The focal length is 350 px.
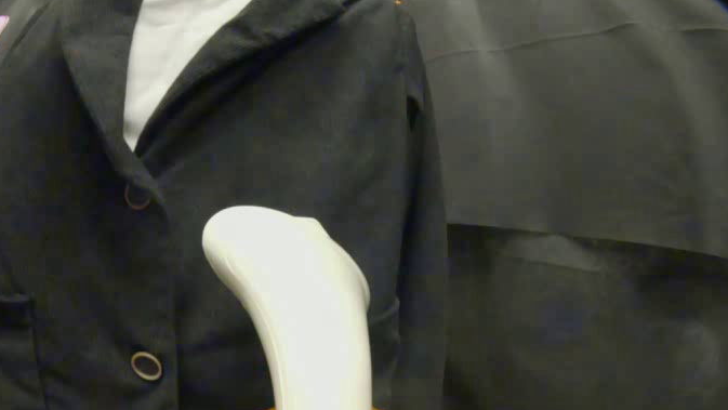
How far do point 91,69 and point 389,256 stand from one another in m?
0.26

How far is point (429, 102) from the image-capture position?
312 millimetres

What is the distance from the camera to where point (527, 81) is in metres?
0.48

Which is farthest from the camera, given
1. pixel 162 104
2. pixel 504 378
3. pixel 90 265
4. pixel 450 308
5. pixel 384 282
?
pixel 450 308

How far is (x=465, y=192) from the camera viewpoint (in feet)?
1.80

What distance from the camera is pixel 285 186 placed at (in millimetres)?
219

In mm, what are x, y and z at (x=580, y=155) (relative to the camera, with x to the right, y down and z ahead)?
(294, -95, 406)

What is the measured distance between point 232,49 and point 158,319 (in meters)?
0.20

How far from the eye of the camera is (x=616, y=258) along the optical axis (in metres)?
0.35

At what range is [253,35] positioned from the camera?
20.5cm

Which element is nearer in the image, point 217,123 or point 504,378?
point 217,123

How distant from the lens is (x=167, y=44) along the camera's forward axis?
0.20m

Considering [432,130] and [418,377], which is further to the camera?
[432,130]

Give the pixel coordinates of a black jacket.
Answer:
(213, 201)

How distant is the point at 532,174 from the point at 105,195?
1.634 feet

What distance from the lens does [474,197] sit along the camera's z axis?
535 mm

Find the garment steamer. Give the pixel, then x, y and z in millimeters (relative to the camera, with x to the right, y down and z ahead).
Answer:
(306, 353), at (-19, 57, 106)

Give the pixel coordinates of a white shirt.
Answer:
(171, 51)

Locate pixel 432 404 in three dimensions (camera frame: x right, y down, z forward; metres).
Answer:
(0.067, 0.201, 0.262)

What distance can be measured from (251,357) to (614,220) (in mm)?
436
